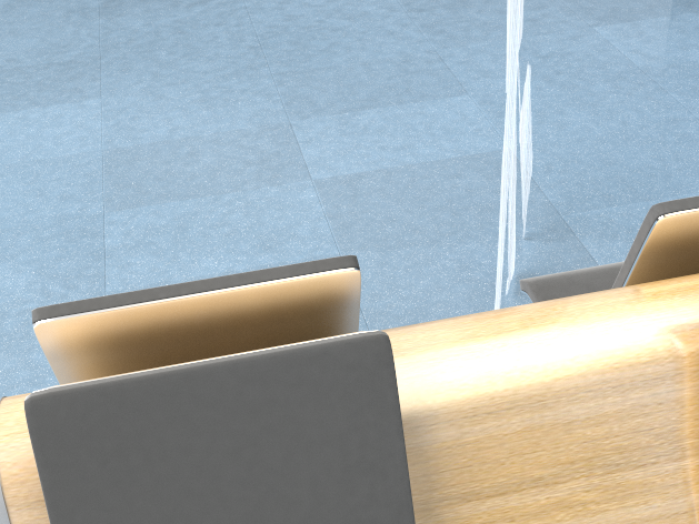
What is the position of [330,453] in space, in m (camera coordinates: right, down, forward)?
(-0.03, 0.26, 1.34)

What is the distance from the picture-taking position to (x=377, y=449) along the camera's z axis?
1.35 meters

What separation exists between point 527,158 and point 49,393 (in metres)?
1.98

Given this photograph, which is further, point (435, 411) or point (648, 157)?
point (648, 157)

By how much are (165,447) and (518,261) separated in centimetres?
191

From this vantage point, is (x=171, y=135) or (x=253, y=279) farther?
(x=171, y=135)

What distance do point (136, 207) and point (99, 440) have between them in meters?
2.25

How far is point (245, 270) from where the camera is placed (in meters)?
3.08

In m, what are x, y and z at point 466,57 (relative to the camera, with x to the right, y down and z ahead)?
(0.51, -0.89, 4.36)

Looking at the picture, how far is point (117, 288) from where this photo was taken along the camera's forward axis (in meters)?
3.04

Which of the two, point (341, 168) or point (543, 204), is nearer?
point (543, 204)

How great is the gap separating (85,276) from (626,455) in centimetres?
205

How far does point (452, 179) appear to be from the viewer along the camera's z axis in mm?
3477

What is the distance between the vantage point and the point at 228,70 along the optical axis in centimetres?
440

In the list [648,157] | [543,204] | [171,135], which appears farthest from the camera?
[171,135]

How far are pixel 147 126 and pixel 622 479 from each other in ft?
9.52

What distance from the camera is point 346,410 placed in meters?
1.34

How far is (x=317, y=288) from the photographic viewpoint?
1497mm

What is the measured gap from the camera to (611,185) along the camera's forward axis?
3.37 m

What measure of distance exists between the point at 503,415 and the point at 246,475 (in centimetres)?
39

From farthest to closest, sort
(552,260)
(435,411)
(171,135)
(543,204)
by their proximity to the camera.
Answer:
(171,135) > (543,204) > (552,260) > (435,411)

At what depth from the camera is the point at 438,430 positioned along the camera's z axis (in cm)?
144

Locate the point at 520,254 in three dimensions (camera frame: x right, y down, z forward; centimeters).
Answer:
(53, -2, 306)
